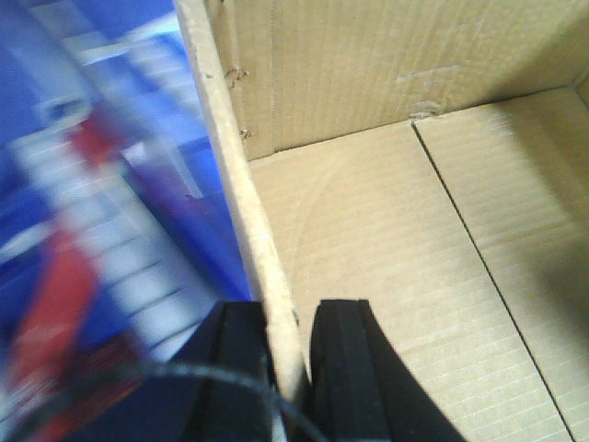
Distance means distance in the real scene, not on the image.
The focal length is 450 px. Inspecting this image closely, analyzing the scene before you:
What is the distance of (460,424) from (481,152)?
0.193 m

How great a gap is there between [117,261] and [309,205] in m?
0.182

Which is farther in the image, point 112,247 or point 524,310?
point 112,247

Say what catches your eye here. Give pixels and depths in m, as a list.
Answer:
- empty carton [386, 239]: 0.310 m

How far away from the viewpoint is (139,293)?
0.376 meters

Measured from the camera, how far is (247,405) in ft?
0.240

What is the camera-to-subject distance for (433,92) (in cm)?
32.9

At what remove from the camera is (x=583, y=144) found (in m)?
0.358

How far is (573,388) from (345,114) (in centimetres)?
22.2

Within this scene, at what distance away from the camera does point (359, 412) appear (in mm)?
69

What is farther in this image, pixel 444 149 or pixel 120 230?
pixel 120 230

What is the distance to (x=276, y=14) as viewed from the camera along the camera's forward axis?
0.734 feet

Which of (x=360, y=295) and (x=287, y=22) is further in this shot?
(x=360, y=295)

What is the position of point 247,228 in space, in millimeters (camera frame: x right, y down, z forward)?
(-9, 7, 107)

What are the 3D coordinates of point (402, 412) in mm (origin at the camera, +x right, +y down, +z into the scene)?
(18, 32, 70)

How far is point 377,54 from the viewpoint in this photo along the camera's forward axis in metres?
0.277

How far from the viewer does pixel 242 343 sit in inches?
3.50

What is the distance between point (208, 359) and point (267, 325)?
0.055 ft
